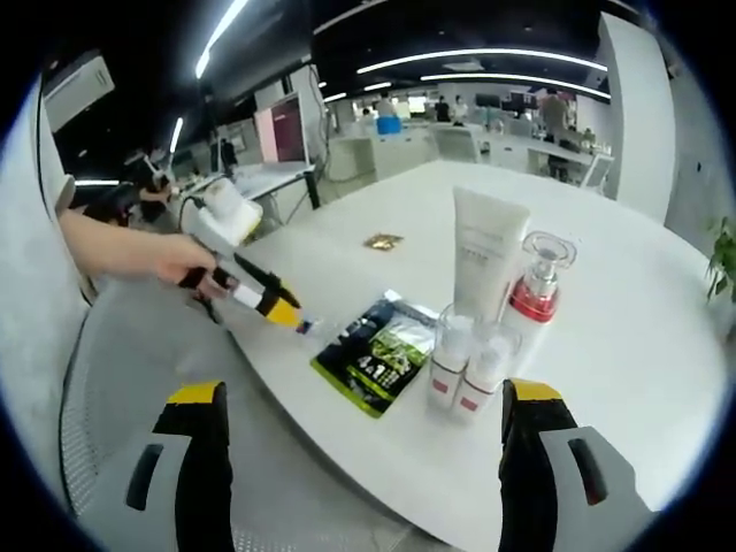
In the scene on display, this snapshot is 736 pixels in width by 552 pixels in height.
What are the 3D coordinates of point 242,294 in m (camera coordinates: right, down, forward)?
(-0.142, 0.020, 0.258)

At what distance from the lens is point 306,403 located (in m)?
0.239

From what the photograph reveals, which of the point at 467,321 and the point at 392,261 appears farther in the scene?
the point at 392,261

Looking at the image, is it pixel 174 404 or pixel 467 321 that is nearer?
pixel 174 404

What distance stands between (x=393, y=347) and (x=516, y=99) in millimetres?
5017

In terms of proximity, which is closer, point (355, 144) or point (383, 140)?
point (383, 140)

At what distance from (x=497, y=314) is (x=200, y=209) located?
0.311 meters

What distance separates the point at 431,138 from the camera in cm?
196.5

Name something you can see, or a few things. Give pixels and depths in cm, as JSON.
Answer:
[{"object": "red-collared pump bottle", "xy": [535, 286], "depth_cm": 13.6}]

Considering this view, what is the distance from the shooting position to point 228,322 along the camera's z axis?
368mm

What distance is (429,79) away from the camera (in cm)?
354.9

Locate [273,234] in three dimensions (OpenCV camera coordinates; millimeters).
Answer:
(-253, -121, 640)

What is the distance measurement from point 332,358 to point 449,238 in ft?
1.088

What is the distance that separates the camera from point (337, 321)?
33.7 cm

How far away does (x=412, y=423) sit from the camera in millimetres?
204

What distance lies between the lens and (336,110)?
13.362 ft

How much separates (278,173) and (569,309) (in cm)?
81.8

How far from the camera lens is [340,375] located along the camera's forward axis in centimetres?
26.2
